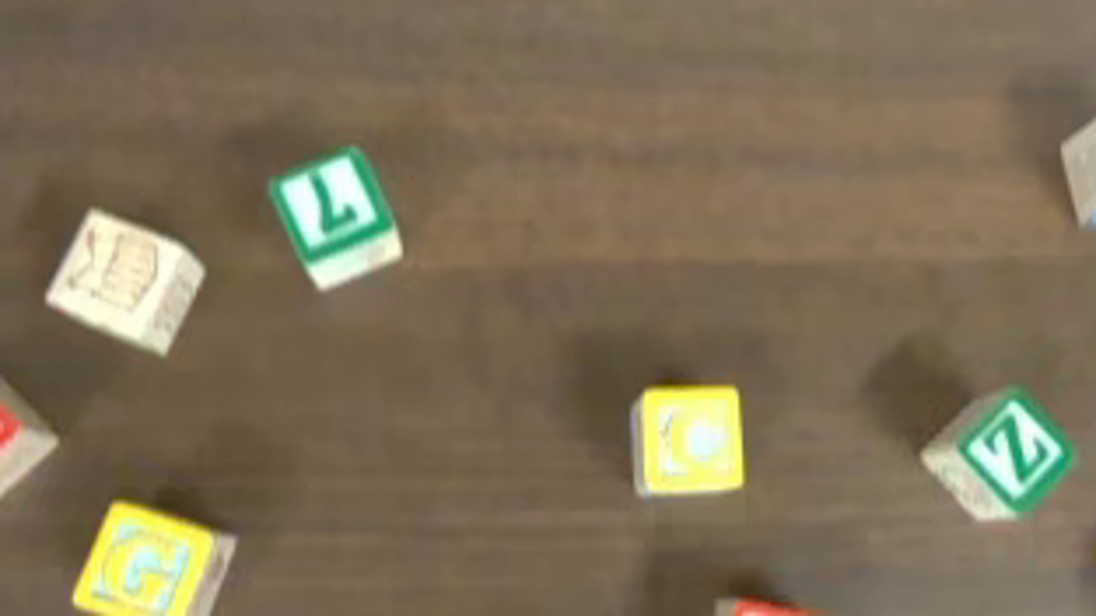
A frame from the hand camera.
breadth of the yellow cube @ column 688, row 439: 1.3in
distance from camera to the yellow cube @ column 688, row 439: 13.7in
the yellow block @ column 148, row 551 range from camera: 12.8in
